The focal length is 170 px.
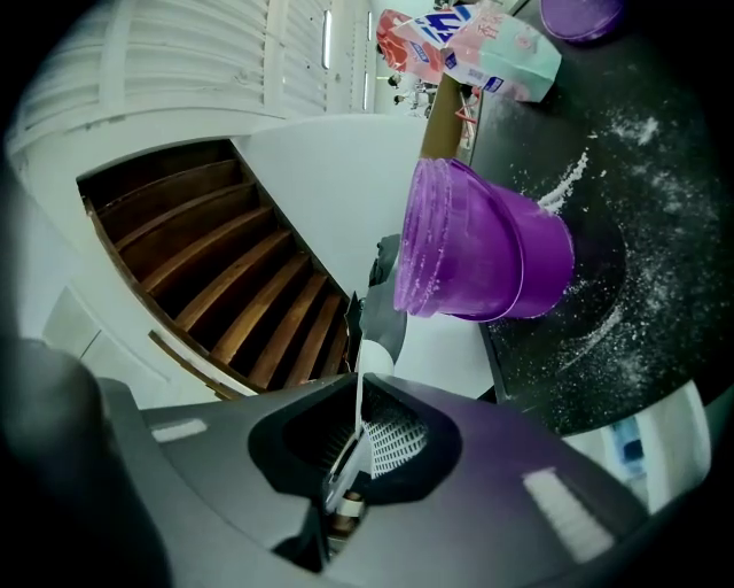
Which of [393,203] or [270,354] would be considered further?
[393,203]

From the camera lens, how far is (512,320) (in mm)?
186

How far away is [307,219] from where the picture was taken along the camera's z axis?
4.621ft

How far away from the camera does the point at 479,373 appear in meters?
0.34

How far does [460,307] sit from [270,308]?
1207mm

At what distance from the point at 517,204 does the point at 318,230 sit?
1524mm

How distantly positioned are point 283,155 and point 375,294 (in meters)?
1.38

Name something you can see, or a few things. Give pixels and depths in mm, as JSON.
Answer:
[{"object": "tub", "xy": [482, 246], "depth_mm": 105}, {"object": "spoon", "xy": [372, 358], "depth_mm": 124}]

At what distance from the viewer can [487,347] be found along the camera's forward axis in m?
0.22

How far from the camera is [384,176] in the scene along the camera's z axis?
1.13 m

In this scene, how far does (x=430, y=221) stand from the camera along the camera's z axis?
0.10 metres

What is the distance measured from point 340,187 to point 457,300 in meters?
1.37

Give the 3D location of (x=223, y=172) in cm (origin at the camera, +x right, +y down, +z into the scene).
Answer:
(-110.2, -89.9, 97.1)

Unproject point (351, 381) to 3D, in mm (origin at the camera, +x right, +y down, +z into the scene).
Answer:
(-8, 58, 100)

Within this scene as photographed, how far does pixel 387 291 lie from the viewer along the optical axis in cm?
58.0

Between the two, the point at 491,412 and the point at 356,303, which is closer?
the point at 491,412

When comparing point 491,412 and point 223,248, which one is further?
point 223,248

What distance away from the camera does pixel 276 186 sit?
1250mm
